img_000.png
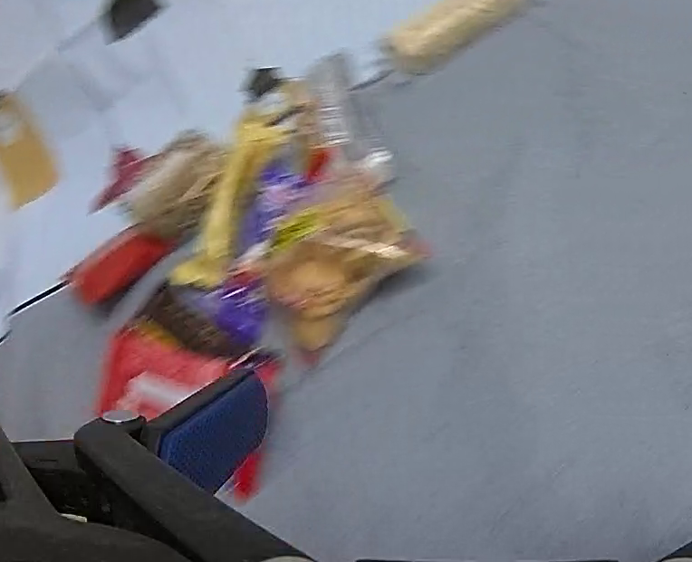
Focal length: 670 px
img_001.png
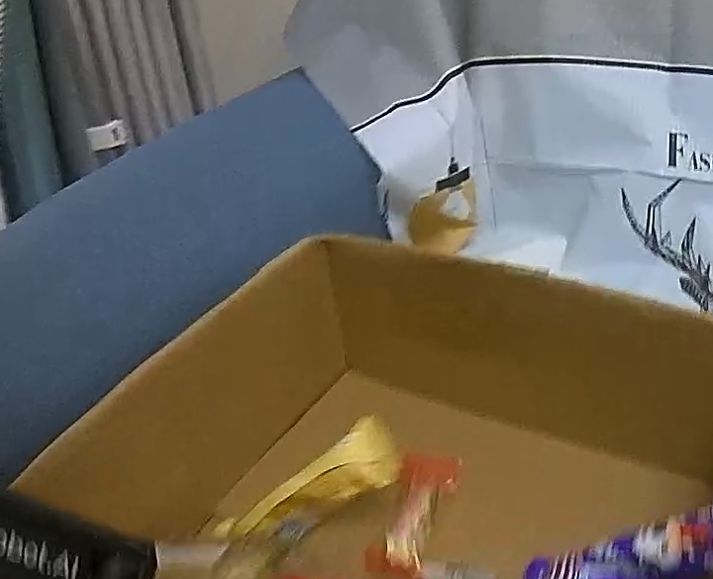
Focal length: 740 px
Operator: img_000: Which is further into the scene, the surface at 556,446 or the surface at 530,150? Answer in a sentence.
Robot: The surface at 530,150 is further.
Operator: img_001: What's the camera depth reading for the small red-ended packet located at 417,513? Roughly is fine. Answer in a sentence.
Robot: It's 365 millimeters away.
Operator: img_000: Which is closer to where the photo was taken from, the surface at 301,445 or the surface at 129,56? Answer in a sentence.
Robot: That would be the surface at 301,445.
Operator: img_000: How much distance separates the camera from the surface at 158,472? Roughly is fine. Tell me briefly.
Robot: About 84 millimeters from the camera.
